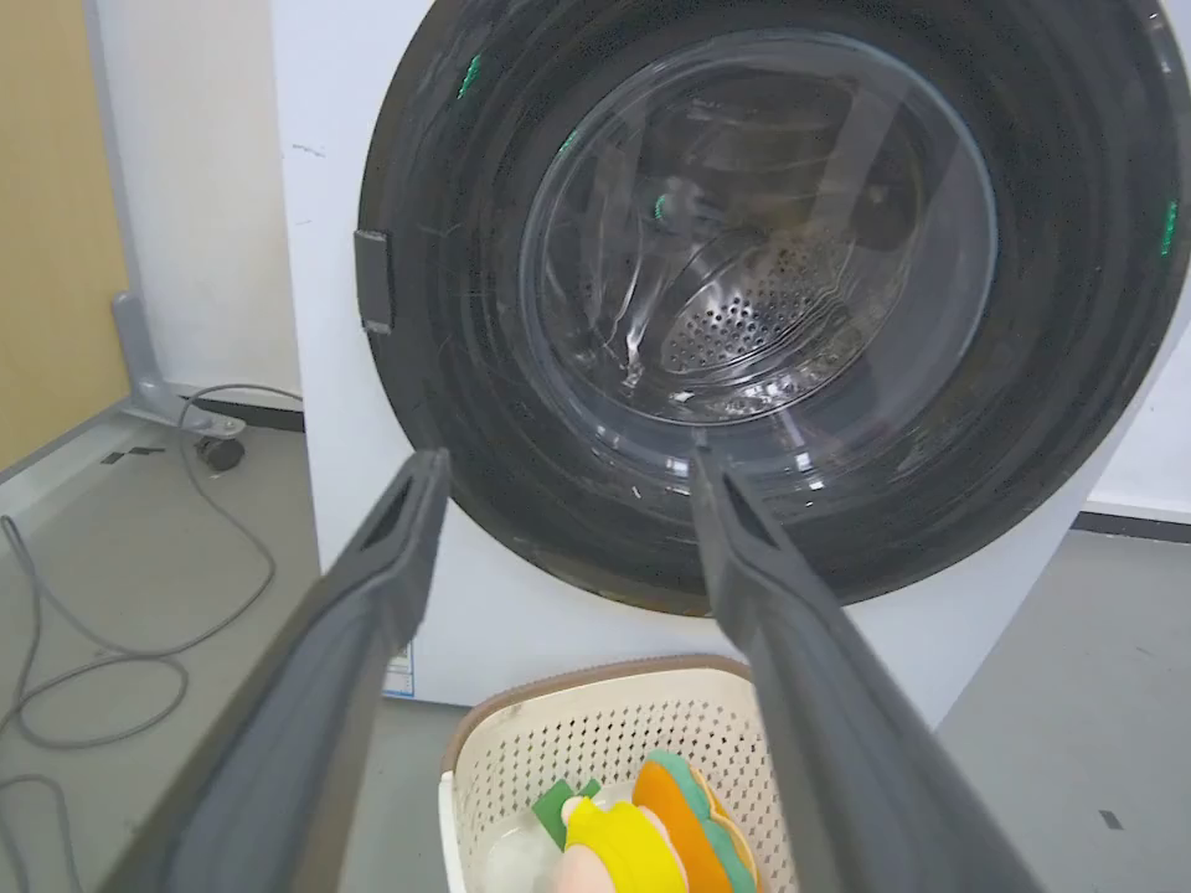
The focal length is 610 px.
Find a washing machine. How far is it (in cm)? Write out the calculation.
Position in the image: (809, 233)
Opposite edges: (300, 361), (1161, 361)
Size in the image = 1161 - 300 = 861 px
Actual size ≈ 56.2 cm
Distance = focal length · actual size / size in the image = 610 · 56.2 / 861 = 39.8 cm
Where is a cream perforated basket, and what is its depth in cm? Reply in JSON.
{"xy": [577, 727], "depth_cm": 53.7}
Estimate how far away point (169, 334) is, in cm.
101.9
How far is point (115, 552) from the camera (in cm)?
80.1
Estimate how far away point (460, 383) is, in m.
0.417
